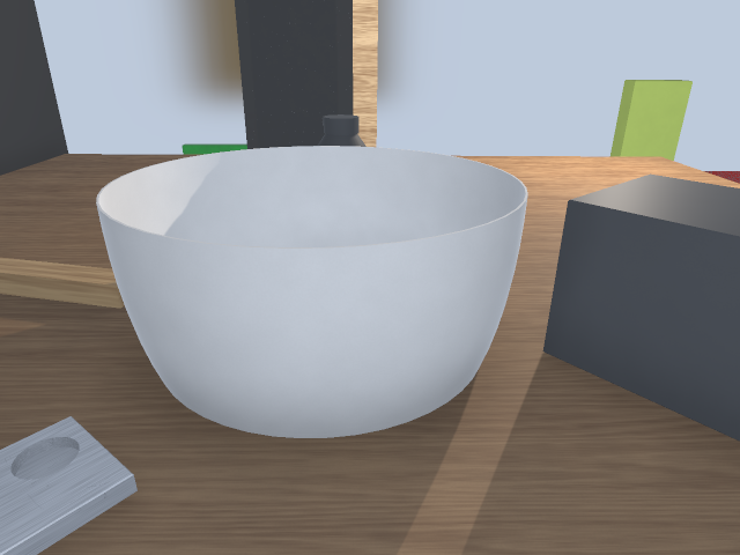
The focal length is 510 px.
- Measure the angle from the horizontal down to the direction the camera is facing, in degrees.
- approx. 24 deg
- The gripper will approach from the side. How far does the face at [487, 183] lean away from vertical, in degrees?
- approx. 1 deg
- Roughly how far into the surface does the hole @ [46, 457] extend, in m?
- approx. 0.006 m
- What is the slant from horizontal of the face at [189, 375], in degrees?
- approx. 79 deg
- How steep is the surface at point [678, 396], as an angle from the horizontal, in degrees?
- approx. 90 deg
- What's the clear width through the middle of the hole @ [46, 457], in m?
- approx. 0.025 m
